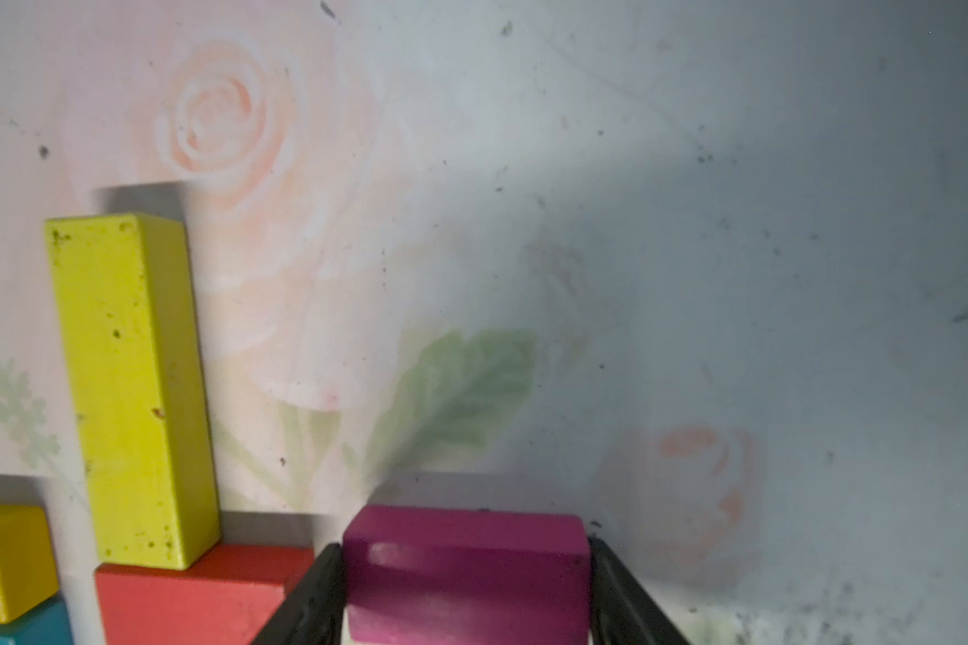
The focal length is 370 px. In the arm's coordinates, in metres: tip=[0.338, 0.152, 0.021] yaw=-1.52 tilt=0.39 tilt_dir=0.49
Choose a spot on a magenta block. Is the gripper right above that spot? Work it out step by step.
Magenta block: pixel (467, 579)
Going straight down, the gripper lands at: (453, 551)
Gap right in the image ≈ 0.005 m
Gap up in the image ≈ -0.001 m
Image right, in the arm's axes = (cos(yaw), sin(yaw)) = (cos(-1.52), sin(-1.52)) = (0.051, -0.999)
Image up, in the arm's axes = (-sin(yaw), cos(yaw)) = (0.999, 0.051)
Move = gap right × image right + gap up × image up = 0.005 × (0.051, -0.999) + (-0.001) × (0.999, 0.051) = (-0.001, -0.005) m
Target = tip + move = (0.338, 0.152) + (-0.001, -0.005) = (0.337, 0.147) m
Length of the move = √((-0.001)² + (-0.005)²) = 0.005 m
Lined up (within 0.02 m)? 0.005 < 0.02, so yes
